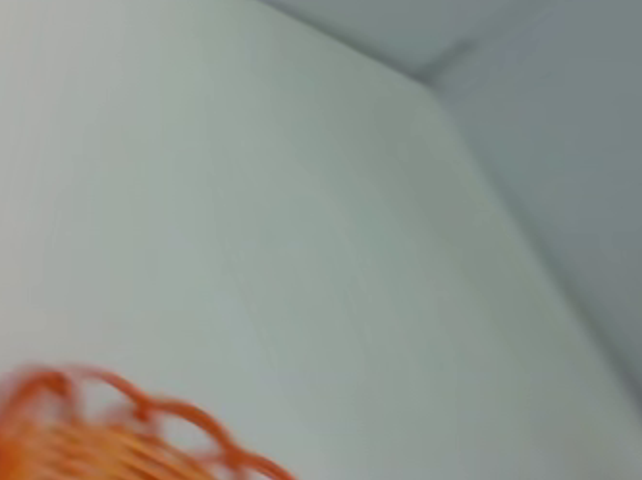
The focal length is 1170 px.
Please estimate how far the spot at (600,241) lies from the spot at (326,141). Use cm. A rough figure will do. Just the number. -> 27
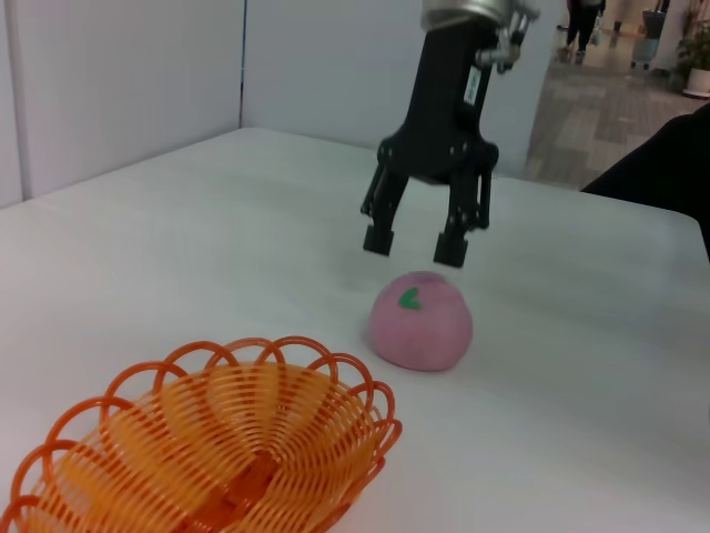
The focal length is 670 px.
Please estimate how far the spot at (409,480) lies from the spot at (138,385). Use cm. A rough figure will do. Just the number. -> 16
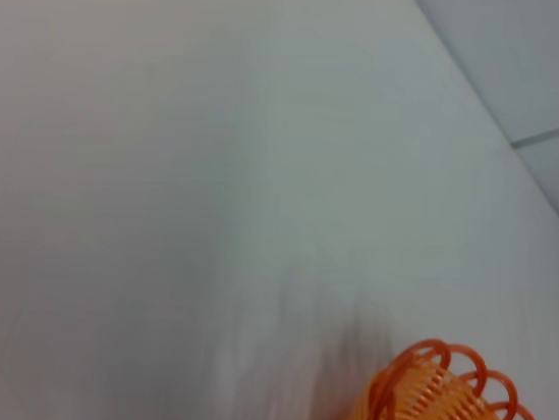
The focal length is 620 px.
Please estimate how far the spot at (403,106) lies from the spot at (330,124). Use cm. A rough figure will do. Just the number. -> 11
